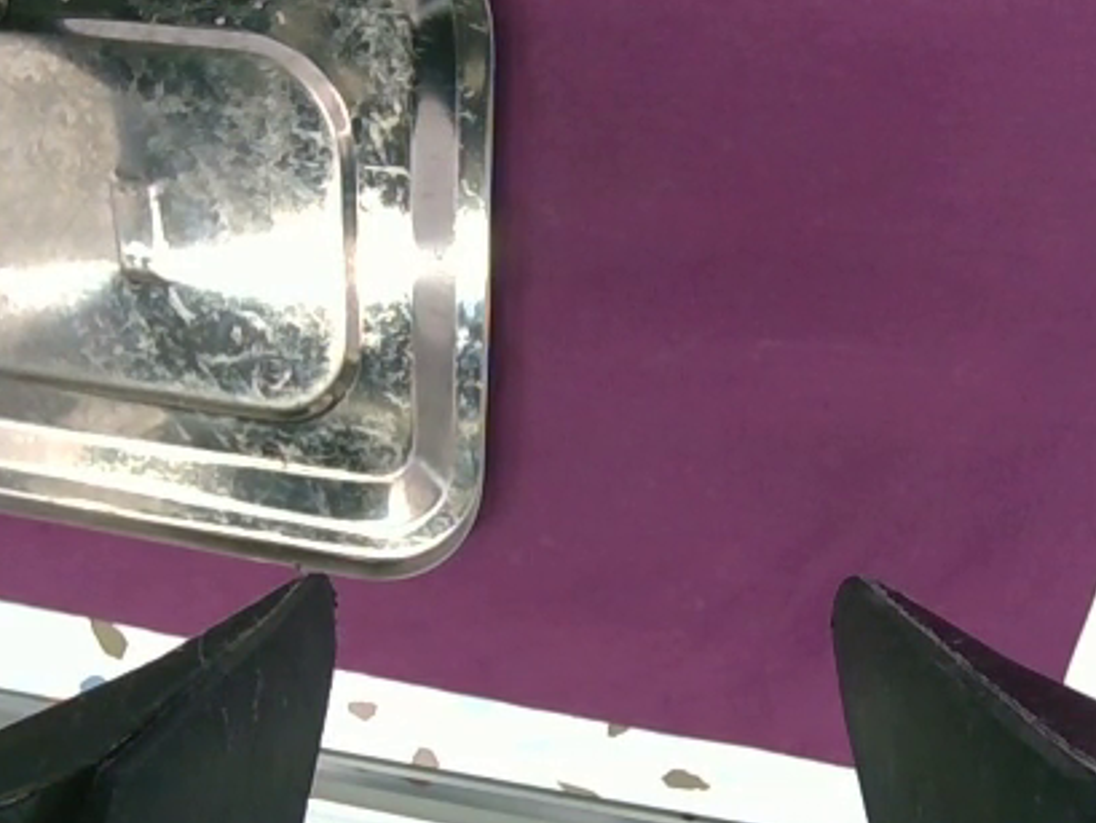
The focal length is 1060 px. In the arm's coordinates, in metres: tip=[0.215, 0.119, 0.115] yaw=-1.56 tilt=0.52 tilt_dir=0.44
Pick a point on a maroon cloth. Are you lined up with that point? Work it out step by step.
Maroon cloth: pixel (877, 95)
Spot straight below the gripper: (691, 374)
Offset right in the image ≈ 0.036 m
Offset up in the image ≈ 0.062 m
Image right, in the arm's axes = (cos(yaw), sin(yaw)) = (cos(-1.56), sin(-1.56)) = (0.011, -1.000)
Image up, in the arm's axes = (-sin(yaw), cos(yaw)) = (1.000, 0.011)
Move = offset right · image right + offset up · image up = 0.036 · (0.011, -1.000) + 0.062 · (1.000, 0.011) = (0.062, -0.035) m
New position = tip + move = (0.215, 0.119) + (0.062, -0.035) = (0.277, 0.084) m
Distance to move = √(0.062² + (-0.035)²) = 0.071 m
Lined up (within 0.02 m)? 0.071 ≥ 0.02, so no
